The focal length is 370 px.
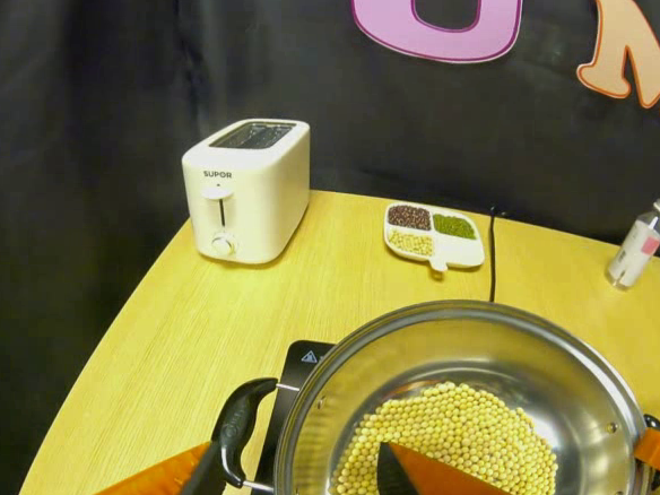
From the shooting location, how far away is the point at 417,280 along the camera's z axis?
0.411 metres

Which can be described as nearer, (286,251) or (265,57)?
(286,251)

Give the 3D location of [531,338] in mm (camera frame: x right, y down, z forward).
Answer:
(143, 66, 217)

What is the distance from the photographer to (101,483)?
18.0cm

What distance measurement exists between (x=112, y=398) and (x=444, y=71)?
68.6cm

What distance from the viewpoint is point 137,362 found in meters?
0.286

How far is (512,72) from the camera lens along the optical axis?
0.491 meters

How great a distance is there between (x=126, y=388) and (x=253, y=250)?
0.213 m

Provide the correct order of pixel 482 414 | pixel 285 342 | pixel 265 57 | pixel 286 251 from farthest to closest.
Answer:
pixel 265 57
pixel 286 251
pixel 285 342
pixel 482 414

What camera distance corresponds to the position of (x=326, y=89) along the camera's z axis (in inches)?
23.51

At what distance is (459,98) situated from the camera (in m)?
0.553

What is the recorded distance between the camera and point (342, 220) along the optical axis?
0.510 meters

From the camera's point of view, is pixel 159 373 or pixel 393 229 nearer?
pixel 159 373

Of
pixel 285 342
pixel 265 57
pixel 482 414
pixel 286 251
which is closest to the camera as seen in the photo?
pixel 482 414

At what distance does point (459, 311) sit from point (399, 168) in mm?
494

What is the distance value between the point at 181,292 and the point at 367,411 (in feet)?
0.824

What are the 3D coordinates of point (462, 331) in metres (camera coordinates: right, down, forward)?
(0.092, 0.063, 0.231)

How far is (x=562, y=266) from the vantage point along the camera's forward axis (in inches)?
18.66

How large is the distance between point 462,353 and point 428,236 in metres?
0.247

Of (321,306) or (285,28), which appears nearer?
(321,306)

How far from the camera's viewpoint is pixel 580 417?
0.620 feet

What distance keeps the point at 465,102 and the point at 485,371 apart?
51.6 centimetres

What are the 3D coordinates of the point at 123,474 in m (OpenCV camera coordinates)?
(-0.158, 0.194, 0.192)
